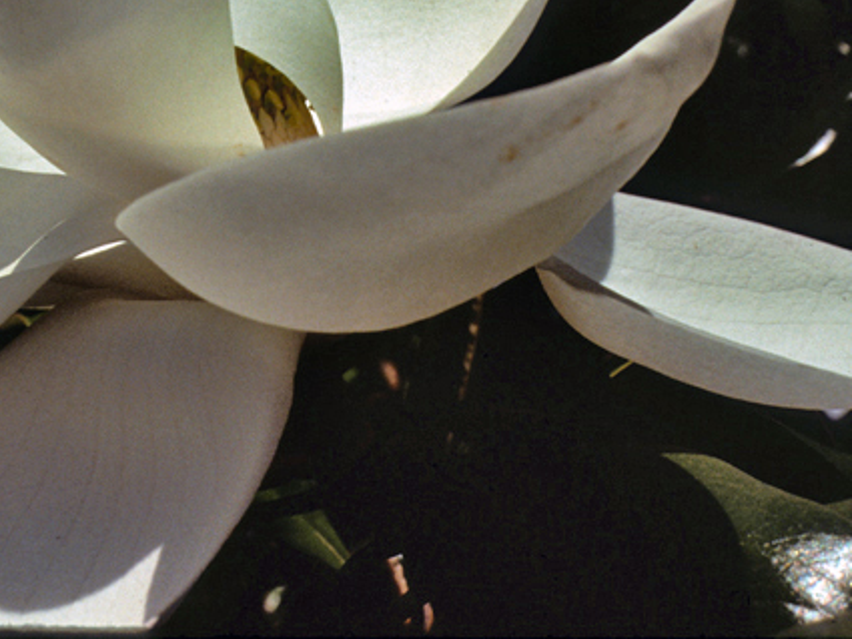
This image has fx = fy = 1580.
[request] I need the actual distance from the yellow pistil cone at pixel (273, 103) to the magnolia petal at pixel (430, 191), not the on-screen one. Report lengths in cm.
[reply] around 9.3 cm
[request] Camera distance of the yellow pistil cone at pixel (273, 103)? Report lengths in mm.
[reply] around 315 mm
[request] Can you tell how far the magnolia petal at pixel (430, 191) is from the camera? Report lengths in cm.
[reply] around 22.5 cm
